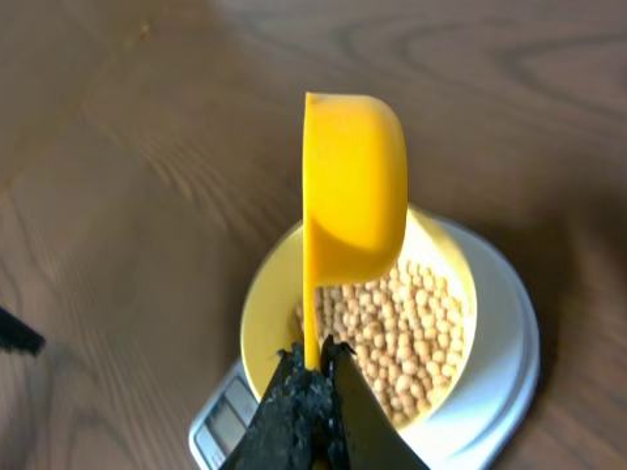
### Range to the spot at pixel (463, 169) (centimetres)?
30.7

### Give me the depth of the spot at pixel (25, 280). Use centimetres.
54.3

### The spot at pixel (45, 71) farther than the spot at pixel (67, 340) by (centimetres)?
29.3

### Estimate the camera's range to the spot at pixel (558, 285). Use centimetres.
24.0

